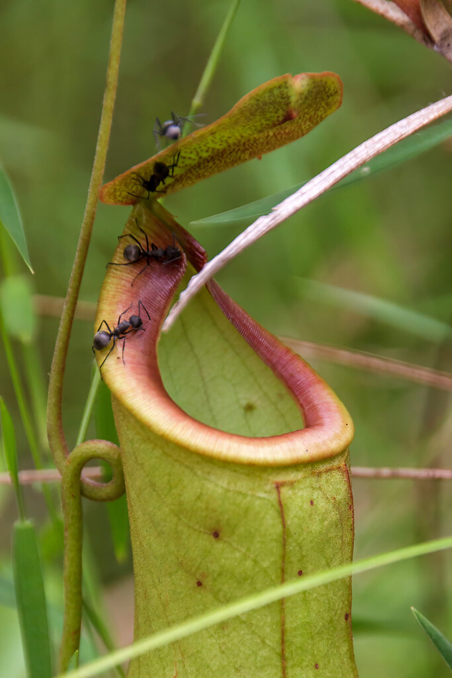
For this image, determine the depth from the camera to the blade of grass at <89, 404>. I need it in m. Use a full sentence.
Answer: The blade of grass at <89, 404> appears at a camera distance of 0.144 m.
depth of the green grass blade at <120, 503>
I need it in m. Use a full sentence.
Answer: The camera sees the green grass blade at <120, 503> at a depth of 0.155 m.
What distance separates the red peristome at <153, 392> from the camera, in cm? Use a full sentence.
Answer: Measured from the camera, the red peristome at <153, 392> is 12.2 cm away.
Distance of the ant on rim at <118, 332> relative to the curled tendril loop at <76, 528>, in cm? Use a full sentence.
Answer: The ant on rim at <118, 332> lies at a distance from the curled tendril loop at <76, 528> of about 2.9 cm.
